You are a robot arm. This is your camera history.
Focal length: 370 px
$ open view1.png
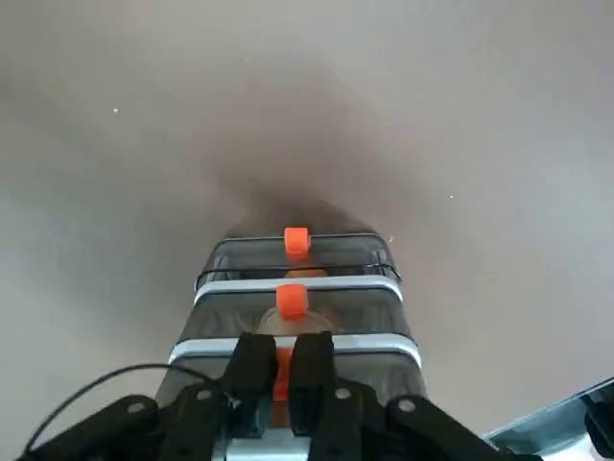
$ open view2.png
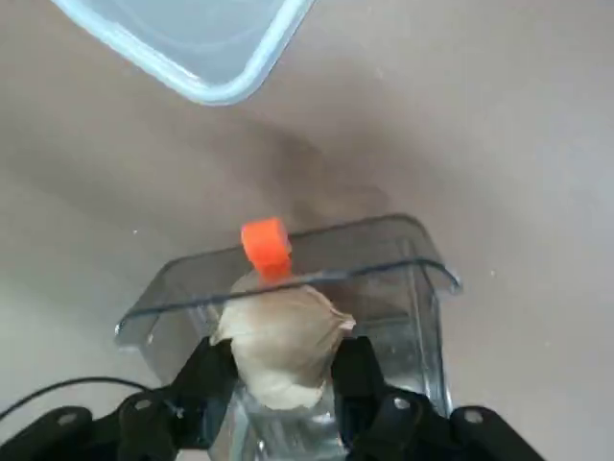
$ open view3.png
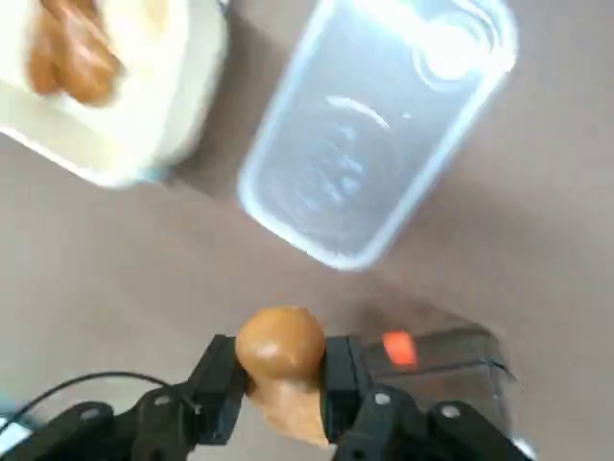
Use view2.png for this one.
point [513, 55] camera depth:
174 millimetres
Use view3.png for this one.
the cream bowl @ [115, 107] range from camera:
230 millimetres
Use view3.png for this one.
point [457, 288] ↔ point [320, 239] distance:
102 millimetres
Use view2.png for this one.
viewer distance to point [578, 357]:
265 millimetres
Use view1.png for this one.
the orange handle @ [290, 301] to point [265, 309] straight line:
20 millimetres
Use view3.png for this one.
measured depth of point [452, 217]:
243 millimetres
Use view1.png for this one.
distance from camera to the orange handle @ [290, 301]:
202 millimetres
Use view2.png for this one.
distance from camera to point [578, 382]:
277 millimetres
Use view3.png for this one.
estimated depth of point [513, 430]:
283 millimetres
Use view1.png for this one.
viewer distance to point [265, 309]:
212 millimetres
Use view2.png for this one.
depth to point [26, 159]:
211 millimetres
